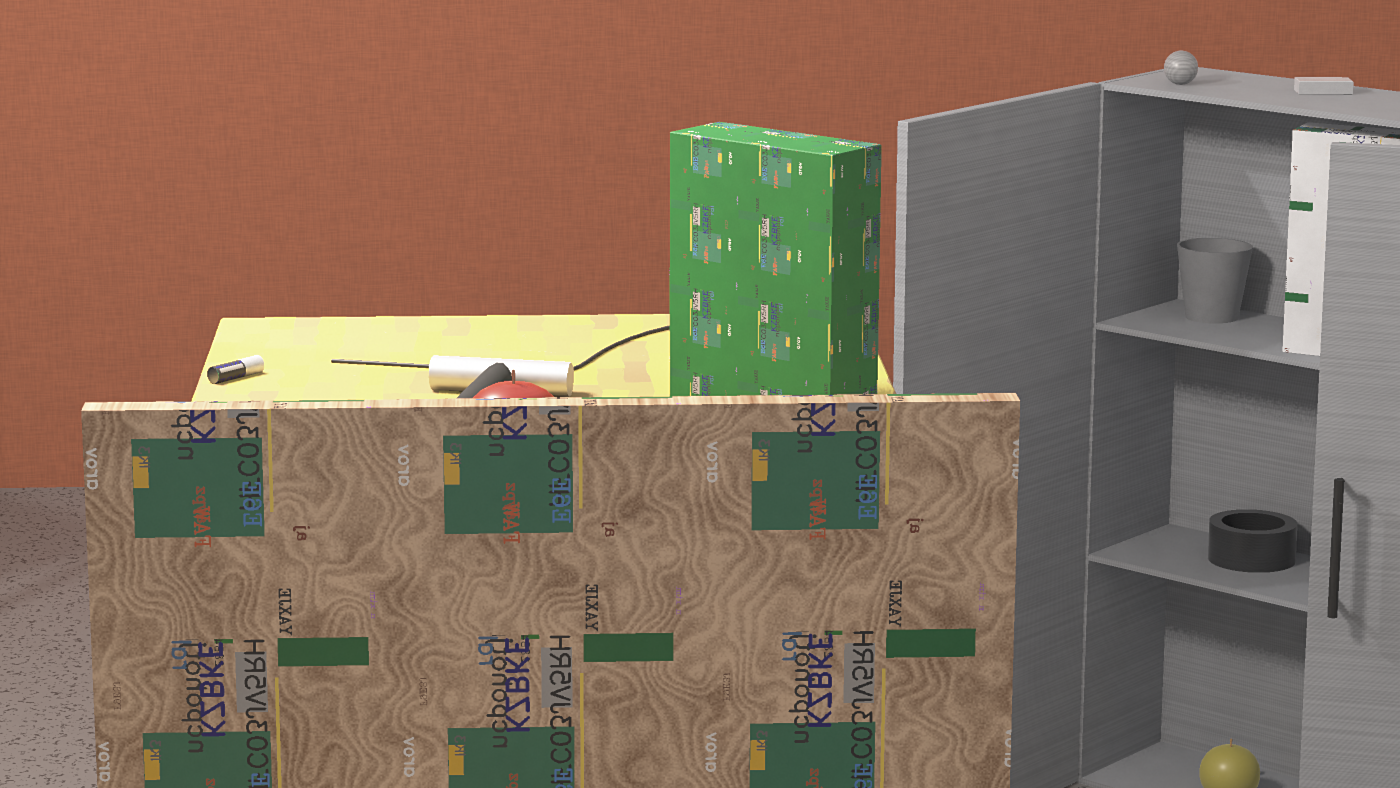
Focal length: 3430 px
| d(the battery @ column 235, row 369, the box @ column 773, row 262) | 1.5 feet |
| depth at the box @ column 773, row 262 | 8.4 feet |
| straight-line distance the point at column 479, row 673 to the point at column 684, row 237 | 1.9 feet |
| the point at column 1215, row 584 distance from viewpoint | 13.3 feet |
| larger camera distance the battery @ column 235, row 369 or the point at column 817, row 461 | the battery @ column 235, row 369 |
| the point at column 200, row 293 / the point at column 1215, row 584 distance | 6.6 feet |
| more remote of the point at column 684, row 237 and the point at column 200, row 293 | the point at column 200, row 293 |
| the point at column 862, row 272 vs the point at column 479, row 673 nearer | the point at column 479, row 673 |
